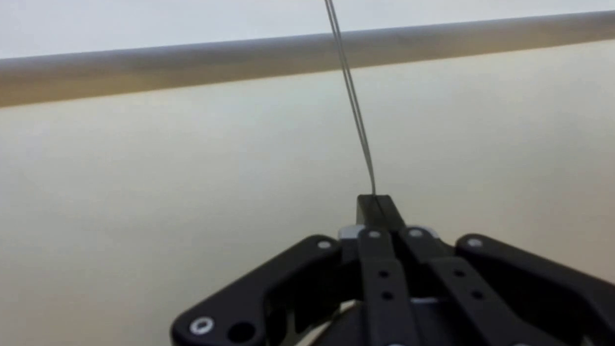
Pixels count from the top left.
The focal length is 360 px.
From the lens, the surface at <321, 136> is about 0.22 m away.
The distance from the surface at <107, 262> to the surface at <401, 81> is 0.21 m.
The distance from the camera to the surface at <245, 40> is 0.23 m.
Looking through the camera, the surface at <534, 148> is about 0.27 m away.
The surface at <76, 193> lies at roughly 0.19 m from the camera.
Relative to the camera, the surface at <309, 150> sits at a depth of 0.22 m.
